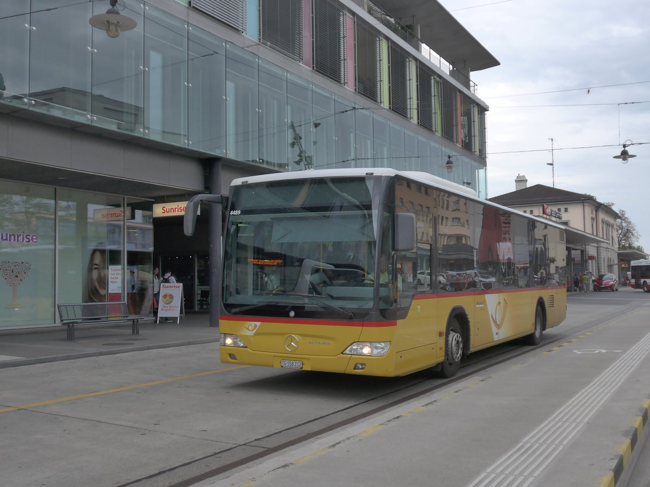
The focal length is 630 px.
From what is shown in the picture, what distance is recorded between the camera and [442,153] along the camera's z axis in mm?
36656

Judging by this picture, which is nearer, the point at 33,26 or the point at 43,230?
the point at 33,26

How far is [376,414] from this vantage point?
7188mm

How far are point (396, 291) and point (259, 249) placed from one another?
1922 millimetres

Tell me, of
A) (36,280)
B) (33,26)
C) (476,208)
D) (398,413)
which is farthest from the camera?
(36,280)

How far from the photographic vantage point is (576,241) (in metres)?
69.2

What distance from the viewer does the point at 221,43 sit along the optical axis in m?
20.3

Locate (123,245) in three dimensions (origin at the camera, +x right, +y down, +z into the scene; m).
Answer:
(-6.79, 0.08, 21.12)

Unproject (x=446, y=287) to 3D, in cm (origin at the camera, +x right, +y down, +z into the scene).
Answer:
(182, 66, 944)

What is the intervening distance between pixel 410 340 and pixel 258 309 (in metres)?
2.03

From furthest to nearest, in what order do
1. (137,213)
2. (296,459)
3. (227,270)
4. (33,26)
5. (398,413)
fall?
(137,213), (33,26), (227,270), (398,413), (296,459)

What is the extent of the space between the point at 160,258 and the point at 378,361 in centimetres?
2422

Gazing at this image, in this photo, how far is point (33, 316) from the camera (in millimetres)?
17828

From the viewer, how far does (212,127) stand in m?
19.8

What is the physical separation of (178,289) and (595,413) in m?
16.8

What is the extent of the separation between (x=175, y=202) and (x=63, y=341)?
7405 mm

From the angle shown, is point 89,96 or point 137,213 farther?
point 137,213

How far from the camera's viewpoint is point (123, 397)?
8266 millimetres

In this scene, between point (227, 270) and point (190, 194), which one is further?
point (190, 194)

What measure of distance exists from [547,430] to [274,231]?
412 centimetres

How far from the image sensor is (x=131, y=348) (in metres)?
13.8

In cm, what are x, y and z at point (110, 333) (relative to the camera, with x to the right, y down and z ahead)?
(-602, 253, 1761)

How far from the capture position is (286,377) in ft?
32.2
